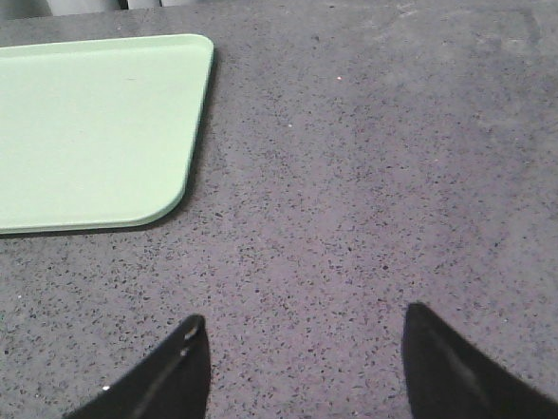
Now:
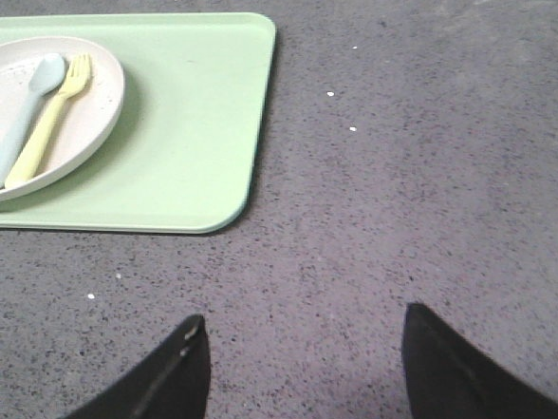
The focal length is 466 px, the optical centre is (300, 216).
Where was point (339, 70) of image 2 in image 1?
[275, 78]
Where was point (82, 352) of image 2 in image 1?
[6, 351]
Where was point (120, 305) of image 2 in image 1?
[49, 302]
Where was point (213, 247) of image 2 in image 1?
[149, 239]
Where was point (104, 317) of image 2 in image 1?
[32, 315]
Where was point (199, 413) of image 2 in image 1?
on the gripper
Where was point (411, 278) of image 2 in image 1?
[350, 250]
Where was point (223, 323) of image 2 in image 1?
[158, 308]
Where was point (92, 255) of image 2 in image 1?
[22, 257]
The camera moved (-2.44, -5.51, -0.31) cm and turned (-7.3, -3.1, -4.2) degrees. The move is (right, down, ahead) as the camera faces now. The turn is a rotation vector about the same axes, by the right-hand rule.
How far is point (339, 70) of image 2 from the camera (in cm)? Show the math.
Same point in image 1: (275, 78)
Lens distortion: small
With the camera's turn undone = (275, 78) rotated by (7.3, 3.1, 4.2) degrees = (313, 10)
Disparity in y = 10 - 70 = -60 px
Pixels from centre = 10 - 216 = -206 px
Depth = (focal length × move down - pixels from centre × move ahead) / disparity = (466 × (-5.51) - (-206) × (-0.31)) / (-60) = (-2567.66 - 63.86) / (-60) = -2631.52 / (-60) = 43.9 cm
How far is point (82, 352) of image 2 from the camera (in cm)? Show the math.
Same point in image 1: (6, 351)
Lens distortion: small
With the camera's turn undone = (6, 351) rotated by (7.3, 3.1, 4.2) degrees = (40, 266)
Disparity in y = 266 - 352 = -86 px
Pixels from centre = 266 - 216 = 50 px
Depth = (focal length × move down - pixels from centre × move ahead) / disparity = (466 × (-5.51) - 50 × (-0.31)) / (-86) = (-2567.66 - (-15.5)) / (-86) = -2552.16 / (-86) = 29.7 cm
